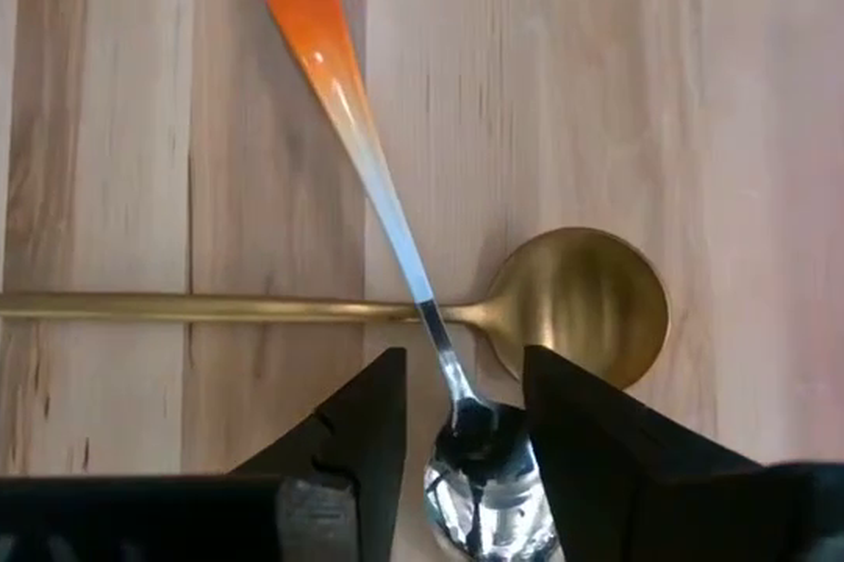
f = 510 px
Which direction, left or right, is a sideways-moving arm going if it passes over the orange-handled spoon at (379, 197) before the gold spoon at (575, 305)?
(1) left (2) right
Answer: 2
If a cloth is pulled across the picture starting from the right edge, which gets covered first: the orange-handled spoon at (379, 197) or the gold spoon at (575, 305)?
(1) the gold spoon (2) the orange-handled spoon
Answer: 1
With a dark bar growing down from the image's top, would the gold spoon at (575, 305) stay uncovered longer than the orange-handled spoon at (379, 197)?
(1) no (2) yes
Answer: 2
